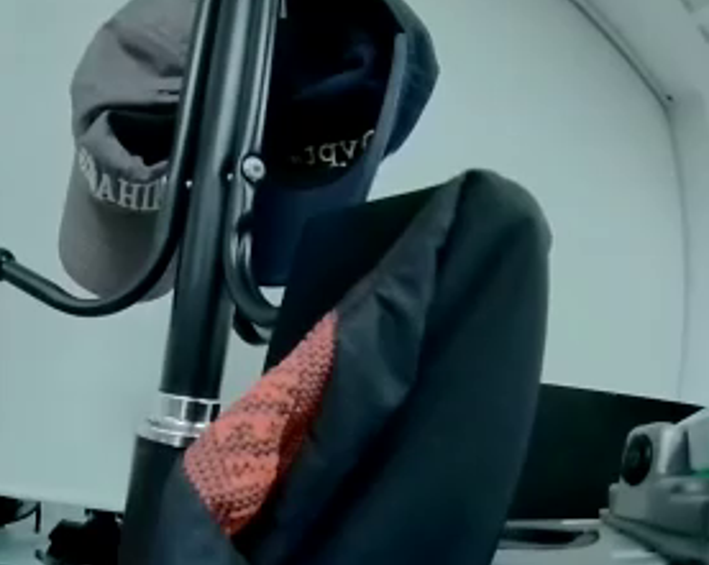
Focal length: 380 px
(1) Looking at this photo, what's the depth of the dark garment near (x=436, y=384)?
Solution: 4.3 inches
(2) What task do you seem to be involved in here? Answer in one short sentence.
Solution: I seem to be hanging items on, or taking them off, a coat stand.
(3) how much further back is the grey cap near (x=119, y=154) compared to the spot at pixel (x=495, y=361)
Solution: 3.5 inches
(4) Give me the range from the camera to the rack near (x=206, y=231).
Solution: 6.9 inches
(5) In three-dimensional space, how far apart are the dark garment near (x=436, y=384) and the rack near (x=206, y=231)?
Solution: 4.8 inches
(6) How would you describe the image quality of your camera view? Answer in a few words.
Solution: Slightly blurry, with a cool greenish tint
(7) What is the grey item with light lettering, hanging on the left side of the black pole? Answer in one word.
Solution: Cap
